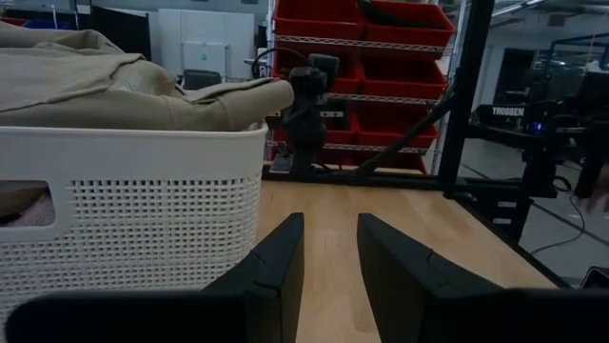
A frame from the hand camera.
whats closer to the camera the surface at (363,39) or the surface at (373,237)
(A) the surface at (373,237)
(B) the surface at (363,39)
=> A
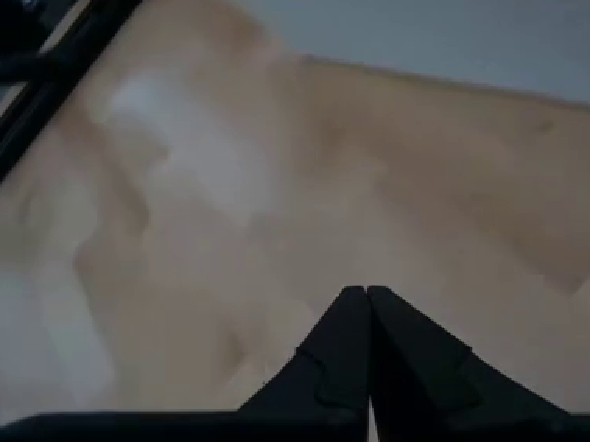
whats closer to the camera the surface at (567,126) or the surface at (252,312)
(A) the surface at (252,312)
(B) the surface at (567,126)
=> B
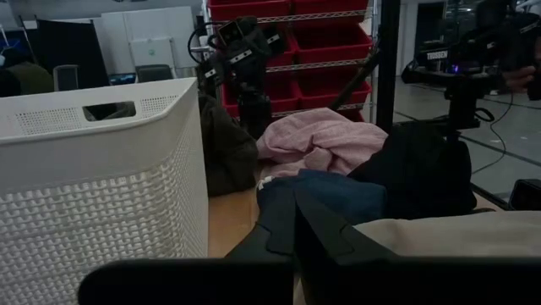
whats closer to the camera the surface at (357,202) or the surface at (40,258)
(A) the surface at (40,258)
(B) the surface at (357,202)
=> A
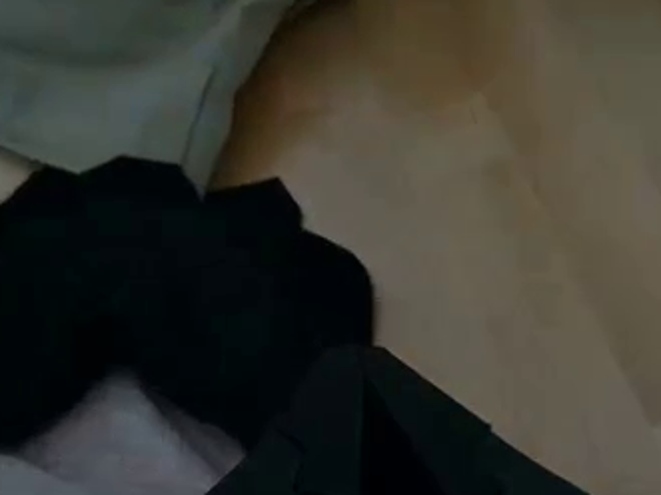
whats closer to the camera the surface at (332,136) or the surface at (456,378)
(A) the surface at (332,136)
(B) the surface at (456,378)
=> B
